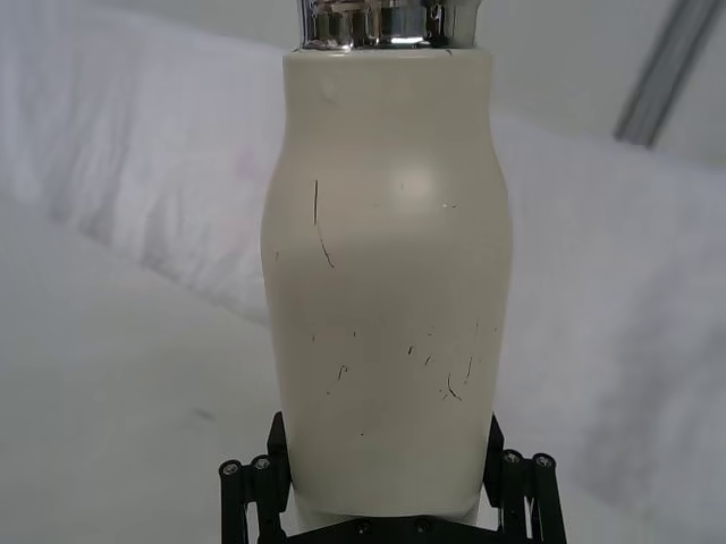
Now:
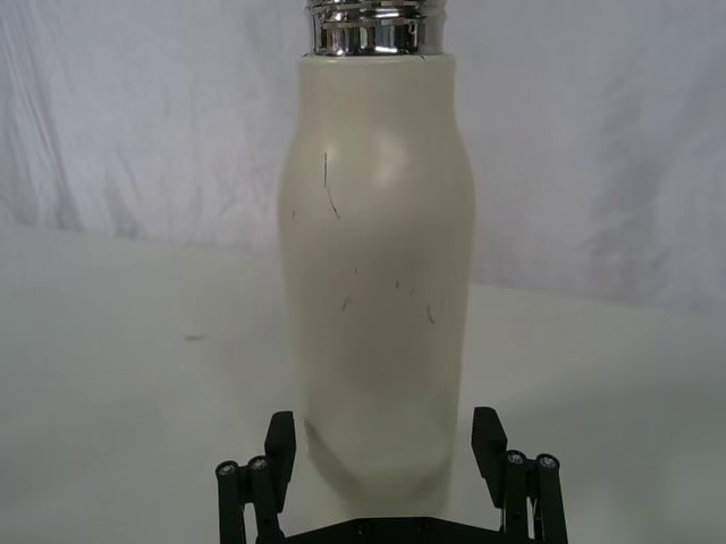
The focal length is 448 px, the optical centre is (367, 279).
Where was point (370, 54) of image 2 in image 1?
moved
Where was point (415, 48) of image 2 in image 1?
moved
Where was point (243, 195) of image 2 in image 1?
hidden
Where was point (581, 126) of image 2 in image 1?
[609, 323]
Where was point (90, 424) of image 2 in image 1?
[81, 486]
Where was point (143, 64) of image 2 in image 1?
[232, 126]
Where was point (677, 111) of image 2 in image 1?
[696, 342]
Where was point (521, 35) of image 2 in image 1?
[578, 230]
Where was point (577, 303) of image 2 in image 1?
[565, 486]
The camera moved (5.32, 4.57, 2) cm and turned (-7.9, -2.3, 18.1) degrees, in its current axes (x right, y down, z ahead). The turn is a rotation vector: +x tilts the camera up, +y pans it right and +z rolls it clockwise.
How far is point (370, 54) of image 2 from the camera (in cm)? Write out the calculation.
Same point in image 1: it moved, so can't triangulate
Estimated depth: about 12.4 cm
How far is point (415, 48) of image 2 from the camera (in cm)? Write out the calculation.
Same point in image 1: it moved, so can't triangulate
Estimated depth: about 12.7 cm
